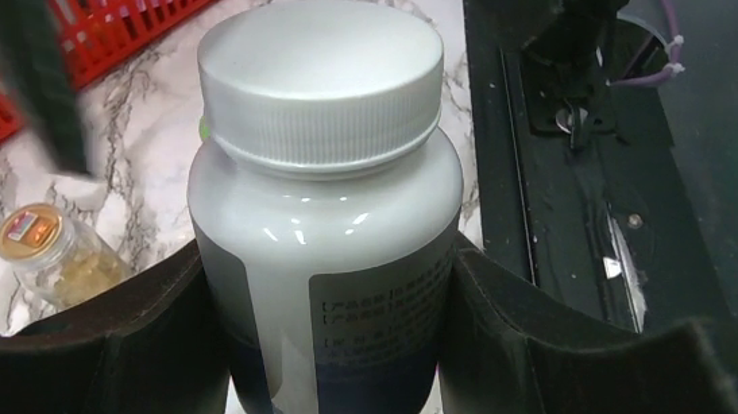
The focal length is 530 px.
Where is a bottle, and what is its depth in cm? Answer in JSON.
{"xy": [323, 240], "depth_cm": 7.9}
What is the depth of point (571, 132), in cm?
43.7
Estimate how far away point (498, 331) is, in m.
0.073
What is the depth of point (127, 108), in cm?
48.8
